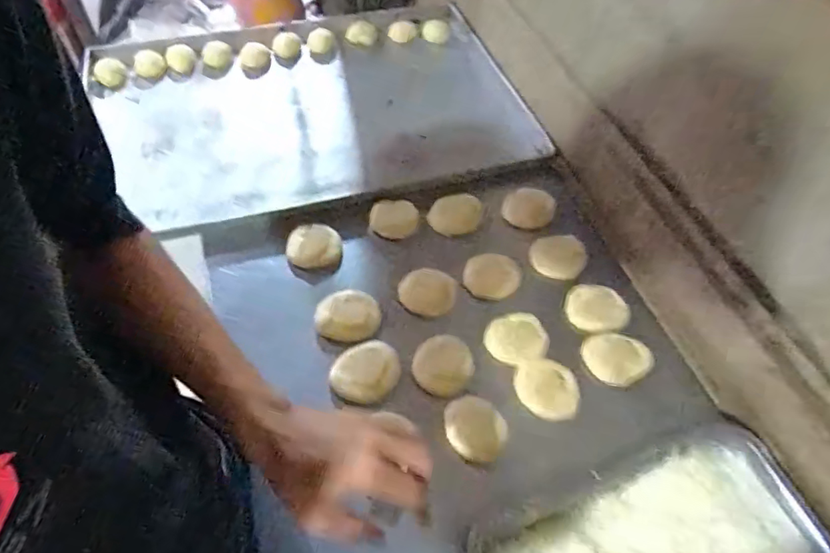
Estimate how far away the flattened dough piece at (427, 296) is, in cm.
69.9
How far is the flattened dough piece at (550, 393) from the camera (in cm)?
61.8
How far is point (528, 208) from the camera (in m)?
0.771
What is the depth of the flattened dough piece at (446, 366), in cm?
62.6
